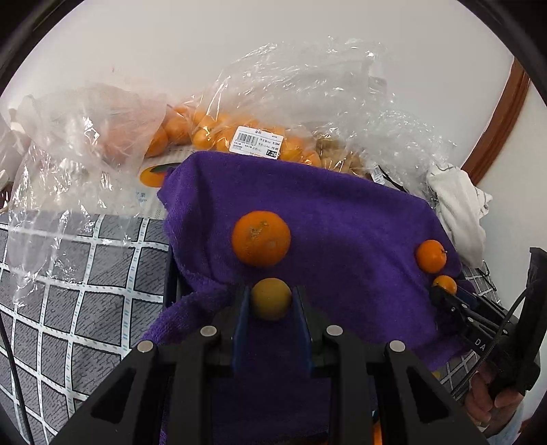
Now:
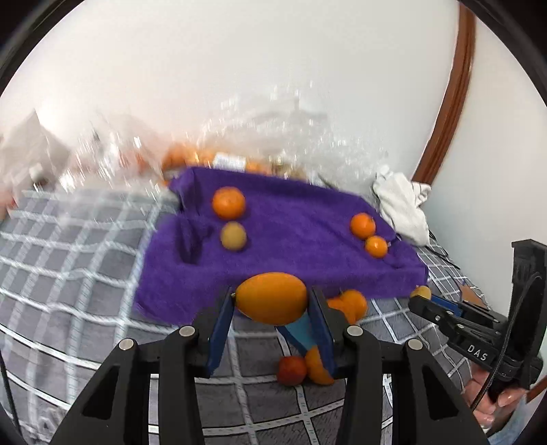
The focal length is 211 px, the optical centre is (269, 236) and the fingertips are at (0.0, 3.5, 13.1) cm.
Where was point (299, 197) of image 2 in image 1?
[356, 202]
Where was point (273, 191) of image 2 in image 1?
[323, 191]
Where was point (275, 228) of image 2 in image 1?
[330, 272]
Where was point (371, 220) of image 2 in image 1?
[442, 252]
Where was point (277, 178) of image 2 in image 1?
[331, 174]
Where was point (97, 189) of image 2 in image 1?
[58, 212]
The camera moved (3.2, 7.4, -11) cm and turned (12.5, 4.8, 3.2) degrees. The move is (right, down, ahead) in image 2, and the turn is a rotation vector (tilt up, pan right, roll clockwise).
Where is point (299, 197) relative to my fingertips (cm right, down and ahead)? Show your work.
Match in image 1: (356, 202)
Lens distortion: small
Corrected for the turn = (356, 202) rotated by (-12.5, -4.8, -3.2) degrees = (334, 245)
Parallax in y = 245 - 197 = 48 px
Pixels from centre = 245 - 236 = 9 px
Depth = (focal length · move down - pixels from centre · move ahead) / parallax = (211 · 7.4 - 9 · (-11)) / 48 = (1561.4 - (-99)) / 48 = 1660.4 / 48 = 34.6 cm
Right of the camera ≈ 5.0 cm
Down from the camera ≈ -6.6 cm
From the fingertips = (right, down, depth) - fingertips = (5.0, -6.6, 34.6) - (0.0, 3.5, 13.1) = (5.0, -10.1, 21.5) cm
Would closing now pinch that exact spot? no
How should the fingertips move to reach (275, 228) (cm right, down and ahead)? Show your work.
Match in image 1: (330, 272)
Lens distortion: small
Corrected for the turn = (330, 272) rotated by (-12.5, -4.8, -3.2) degrees = (318, 317)
Parallax in y = 317 - 228 = 89 px
Pixels from centre = 317 - 236 = 81 px
Depth = (focal length · move down - pixels from centre · move ahead) / parallax = (211 · 7.4 - 81 · (-11)) / 89 = (1561.4 - (-891)) / 89 = 2452.4 / 89 = 27.6 cm
Right of the camera = (x - centre x) · depth / focal length = (275 - 269) · 27.6 / 211 = 0.8 cm
Down from the camera = (y - centre y) · depth / focal length = (228 - 236) · 27.6 / 211 = -1.0 cm
From the fingertips = (right, down, depth) - fingertips = (0.8, -1.0, 27.6) - (0.0, 3.5, 13.1) = (0.8, -4.5, 14.5) cm
Would closing now pinch that exact spot? no
